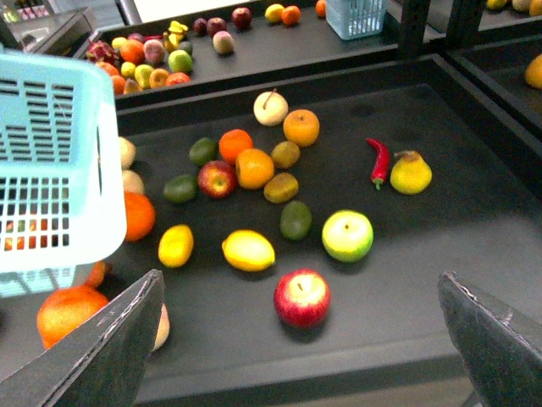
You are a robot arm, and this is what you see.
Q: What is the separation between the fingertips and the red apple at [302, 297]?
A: Approximately 0.388 meters.
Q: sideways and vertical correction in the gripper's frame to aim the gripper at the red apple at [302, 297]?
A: Right: 0.035 meters, then down: 0.276 meters.
